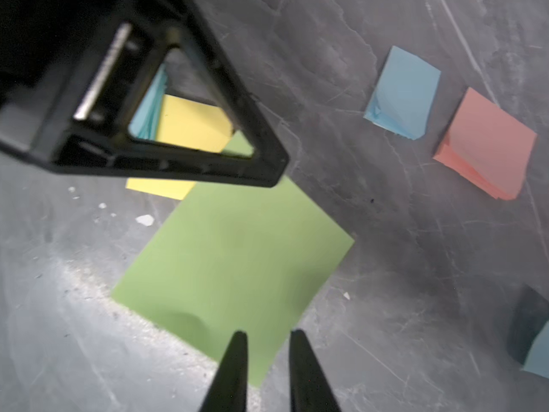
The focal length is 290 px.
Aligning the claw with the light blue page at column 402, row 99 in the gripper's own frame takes 12.1 centimeters right and 3.8 centimeters up.
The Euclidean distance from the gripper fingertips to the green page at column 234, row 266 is 3.1 centimeters.
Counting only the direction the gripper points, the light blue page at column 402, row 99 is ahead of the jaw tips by 19.4 centimeters.
